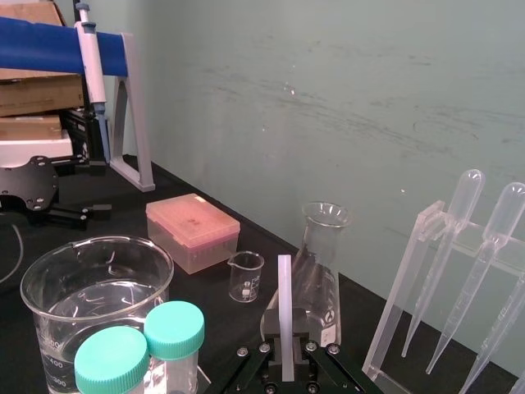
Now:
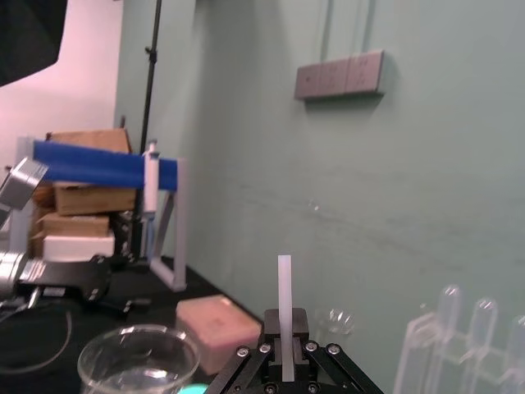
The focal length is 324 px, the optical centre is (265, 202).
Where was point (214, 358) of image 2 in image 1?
[192, 259]
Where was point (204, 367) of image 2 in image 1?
[182, 269]
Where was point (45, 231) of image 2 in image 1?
out of view
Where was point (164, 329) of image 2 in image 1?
[127, 237]
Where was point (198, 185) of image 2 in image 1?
[155, 72]
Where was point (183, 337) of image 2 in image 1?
[151, 244]
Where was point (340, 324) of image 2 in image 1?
[331, 218]
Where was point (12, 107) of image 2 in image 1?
out of view
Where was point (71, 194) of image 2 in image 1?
[7, 90]
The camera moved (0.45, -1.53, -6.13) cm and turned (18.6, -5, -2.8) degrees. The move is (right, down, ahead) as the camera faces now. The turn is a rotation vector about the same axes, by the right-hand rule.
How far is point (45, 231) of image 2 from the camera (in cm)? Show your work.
Match in image 1: out of view, so can't triangulate
Estimated depth ≈ 160.0 cm
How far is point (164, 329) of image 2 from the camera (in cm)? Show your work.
Match in image 1: (127, 237)
Lens distortion: small
Corrected for the turn = (127, 237) rotated by (-18.6, 5, 2.8) degrees = (145, 341)
Parallax in x = 145 - 164 = -19 px
Pixels from centre = 145 - 265 = -120 px
Depth = (focal length · move right - pixels from centre · move ahead) / parallax = (324 · 0.45 - (-120) · (-6.13)) / (-19) = (145.8 - 735.6) / (-19) = -589.8 / (-19) = 31.0 cm
